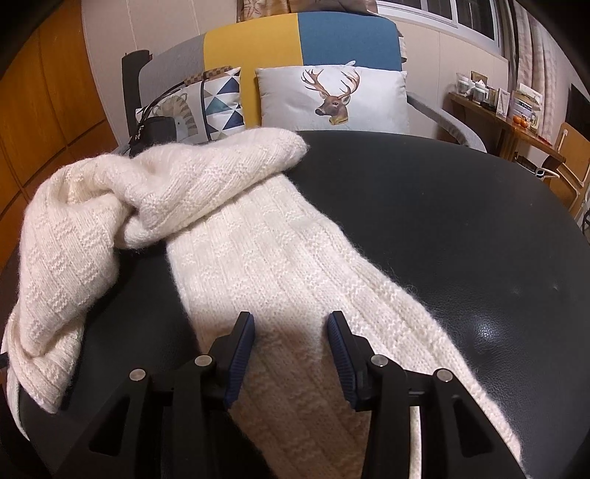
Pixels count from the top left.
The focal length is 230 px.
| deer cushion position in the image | (332, 100) |
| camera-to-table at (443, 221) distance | 16.8 cm |
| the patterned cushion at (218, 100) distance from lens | 58.6 cm |
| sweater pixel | (266, 251) |
